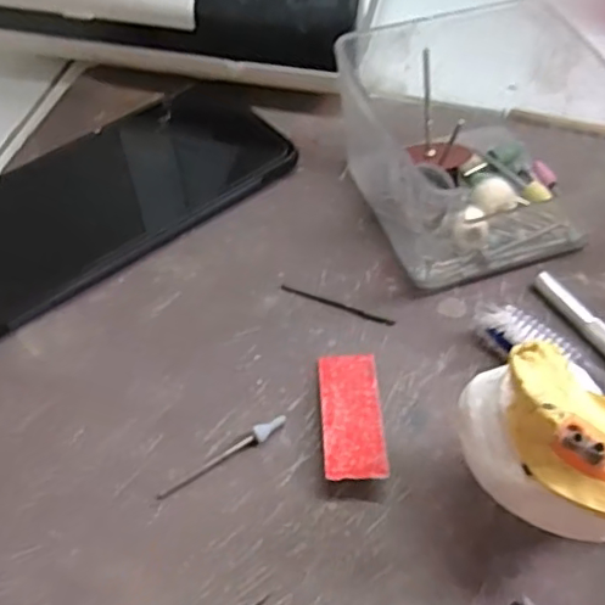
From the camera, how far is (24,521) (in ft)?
0.750

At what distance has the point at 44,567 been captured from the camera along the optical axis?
219mm

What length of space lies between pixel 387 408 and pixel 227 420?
0.058 m

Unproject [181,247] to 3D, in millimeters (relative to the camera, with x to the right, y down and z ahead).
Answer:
(-51, -23, 299)

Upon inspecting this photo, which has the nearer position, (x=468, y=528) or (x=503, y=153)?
(x=468, y=528)

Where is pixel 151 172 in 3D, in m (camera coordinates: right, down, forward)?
(-0.072, -0.062, 0.341)

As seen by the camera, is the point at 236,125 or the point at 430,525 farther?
the point at 236,125

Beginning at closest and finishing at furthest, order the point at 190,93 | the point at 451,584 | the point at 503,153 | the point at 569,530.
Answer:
the point at 569,530, the point at 451,584, the point at 503,153, the point at 190,93

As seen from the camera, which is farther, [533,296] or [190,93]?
[190,93]

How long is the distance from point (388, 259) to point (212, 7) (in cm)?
14.1

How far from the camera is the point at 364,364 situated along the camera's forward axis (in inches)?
10.18

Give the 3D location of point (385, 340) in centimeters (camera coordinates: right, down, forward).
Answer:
(3.2, 1.5, 26.8)

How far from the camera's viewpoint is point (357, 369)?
10.12 inches

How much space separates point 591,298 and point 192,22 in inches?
8.47

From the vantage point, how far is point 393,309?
276mm

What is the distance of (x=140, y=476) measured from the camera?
0.775 feet

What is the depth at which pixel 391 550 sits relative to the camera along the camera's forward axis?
0.714 feet

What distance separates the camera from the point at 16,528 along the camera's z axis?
8.94 inches

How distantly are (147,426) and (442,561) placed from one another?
11.2 cm

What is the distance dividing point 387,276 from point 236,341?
2.68 inches

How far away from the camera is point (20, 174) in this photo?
0.321 meters

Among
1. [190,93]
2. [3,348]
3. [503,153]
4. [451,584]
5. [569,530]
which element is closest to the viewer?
[569,530]

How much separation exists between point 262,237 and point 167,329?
0.197 feet
